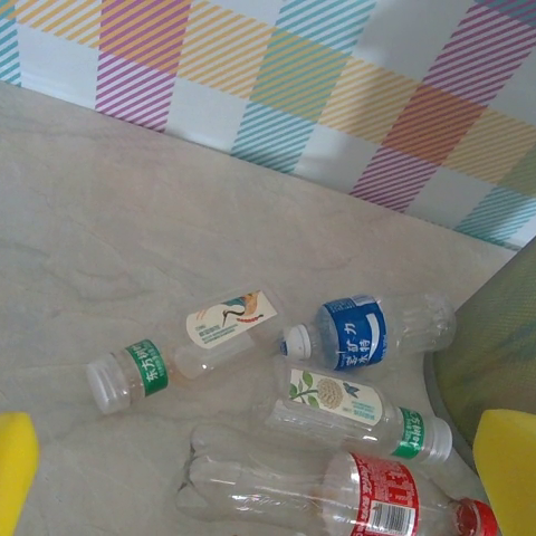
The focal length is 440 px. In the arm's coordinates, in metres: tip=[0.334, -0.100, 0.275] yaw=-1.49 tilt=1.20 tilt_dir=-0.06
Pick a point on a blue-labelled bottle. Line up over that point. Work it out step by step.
Blue-labelled bottle: pixel (364, 331)
Spot straight below the gripper: below the picture
Gap right in the picture ≈ 0.172 m
Gap up in the picture ≈ 0.178 m
Picture right, in the arm's axes = (cos(yaw), sin(yaw)) = (cos(-1.49), sin(-1.49)) = (0.081, -0.997)
Picture up, in the arm's axes = (-sin(yaw), cos(yaw)) = (0.997, 0.081)
Move = gap right × picture right + gap up × picture up = 0.172 × (0.081, -0.997) + 0.178 × (0.997, 0.081) = (0.191, -0.157) m
New position = tip + move = (0.334, -0.100) + (0.191, -0.157) = (0.525, -0.257) m
Length of the move = √(0.191² + (-0.157)²) = 0.247 m
Already lined up (within 0.02 m)? 0.247 ≥ 0.02, so no
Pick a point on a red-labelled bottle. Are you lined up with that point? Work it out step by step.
Red-labelled bottle: pixel (381, 496)
Spot straight below the gripper: below the picture
Gap right in the picture ≈ 0.160 m
Gap up in the picture ≈ 0.043 m
Picture right, in the arm's axes = (cos(yaw), sin(yaw)) = (cos(-1.49), sin(-1.49)) = (0.081, -0.997)
Picture up, in the arm's axes = (-sin(yaw), cos(yaw)) = (0.997, 0.081)
Move = gap right × picture right + gap up × picture up = 0.160 × (0.081, -0.997) + 0.043 × (0.997, 0.081) = (0.056, -0.156) m
New position = tip + move = (0.334, -0.100) + (0.056, -0.156) = (0.390, -0.256) m
Length of the move = √(0.056² + (-0.156)²) = 0.166 m
Lined up (within 0.02 m)? 0.166 ≥ 0.02, so no
